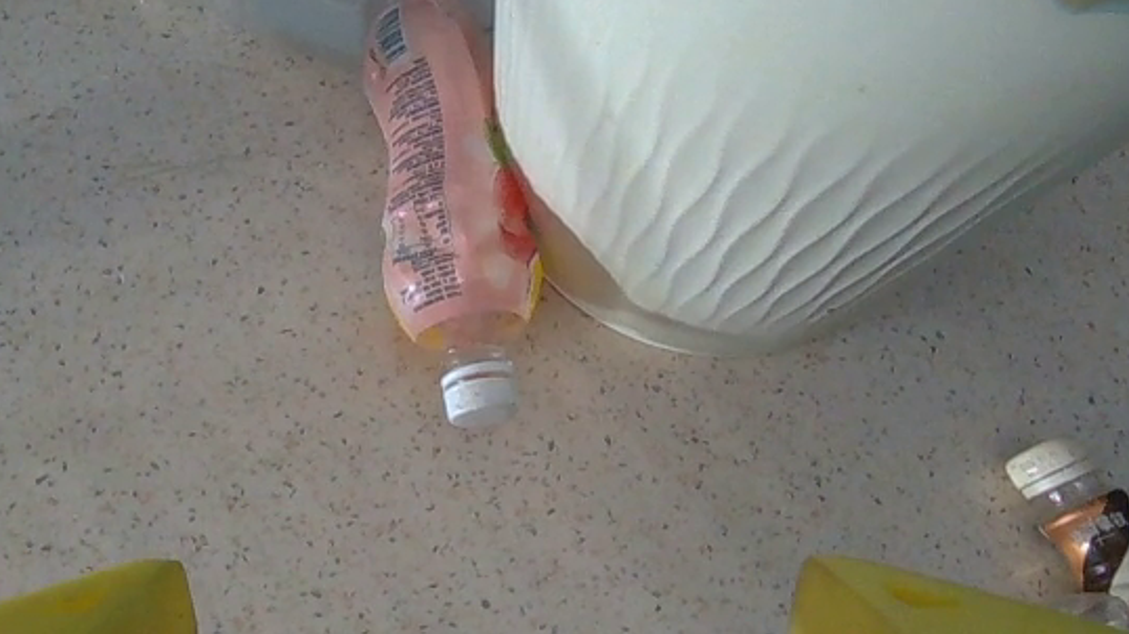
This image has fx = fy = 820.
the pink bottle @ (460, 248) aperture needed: 6 centimeters
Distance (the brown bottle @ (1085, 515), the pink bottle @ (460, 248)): 29 centimeters
